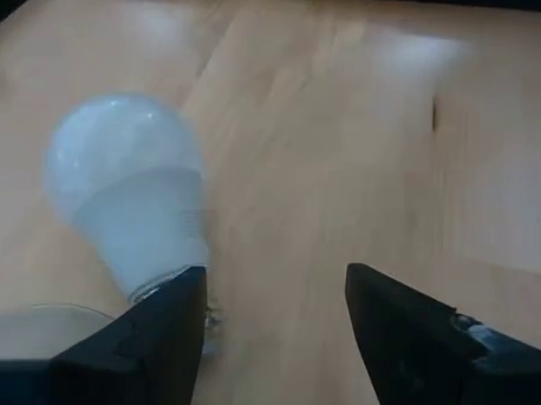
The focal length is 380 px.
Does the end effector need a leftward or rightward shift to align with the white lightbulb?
left
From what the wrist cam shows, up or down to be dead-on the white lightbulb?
up
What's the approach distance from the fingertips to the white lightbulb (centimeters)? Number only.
2.3
